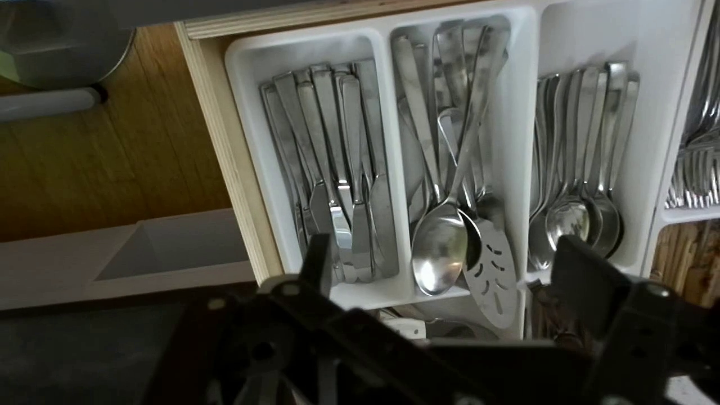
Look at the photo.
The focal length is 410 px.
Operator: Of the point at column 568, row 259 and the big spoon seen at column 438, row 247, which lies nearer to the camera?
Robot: point at column 568, row 259
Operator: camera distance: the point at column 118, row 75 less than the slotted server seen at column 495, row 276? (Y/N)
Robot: N.
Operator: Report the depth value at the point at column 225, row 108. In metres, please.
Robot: 0.299
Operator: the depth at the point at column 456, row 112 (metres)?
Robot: 0.368
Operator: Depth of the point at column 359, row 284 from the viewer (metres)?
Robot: 0.458
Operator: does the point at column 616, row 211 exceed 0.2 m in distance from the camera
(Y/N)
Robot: Y.
